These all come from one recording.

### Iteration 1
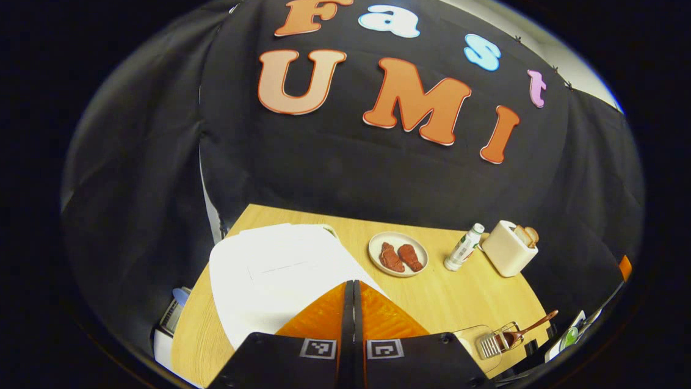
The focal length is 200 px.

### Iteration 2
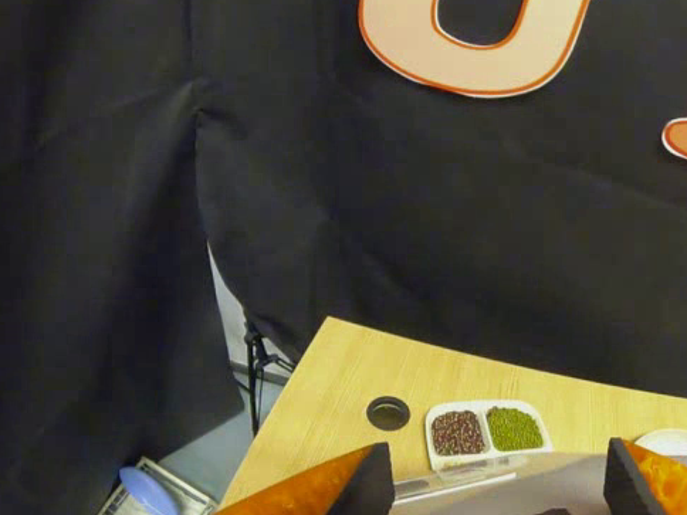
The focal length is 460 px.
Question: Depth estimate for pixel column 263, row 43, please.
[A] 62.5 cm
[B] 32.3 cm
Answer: [A] 62.5 cm

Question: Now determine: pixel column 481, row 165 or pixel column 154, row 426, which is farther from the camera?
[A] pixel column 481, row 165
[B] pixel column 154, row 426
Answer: [B] pixel column 154, row 426

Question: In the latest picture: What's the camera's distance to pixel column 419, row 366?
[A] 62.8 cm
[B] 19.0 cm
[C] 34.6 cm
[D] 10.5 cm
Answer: [A] 62.8 cm

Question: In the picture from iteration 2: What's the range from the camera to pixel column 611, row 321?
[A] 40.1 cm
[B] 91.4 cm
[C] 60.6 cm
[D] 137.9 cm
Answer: [C] 60.6 cm

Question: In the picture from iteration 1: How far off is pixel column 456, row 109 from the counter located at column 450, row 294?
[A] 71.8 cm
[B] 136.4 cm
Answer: [A] 71.8 cm

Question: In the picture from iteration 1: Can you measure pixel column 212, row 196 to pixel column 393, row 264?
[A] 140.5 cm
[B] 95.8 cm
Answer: [B] 95.8 cm

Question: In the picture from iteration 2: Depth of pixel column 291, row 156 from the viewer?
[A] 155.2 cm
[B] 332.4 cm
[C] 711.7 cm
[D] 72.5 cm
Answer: [D] 72.5 cm

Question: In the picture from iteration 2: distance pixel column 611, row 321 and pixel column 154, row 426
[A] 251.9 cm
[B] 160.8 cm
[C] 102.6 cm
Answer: [C] 102.6 cm

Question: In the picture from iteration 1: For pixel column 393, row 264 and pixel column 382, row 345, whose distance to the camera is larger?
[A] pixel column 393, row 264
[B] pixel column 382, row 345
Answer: [A] pixel column 393, row 264

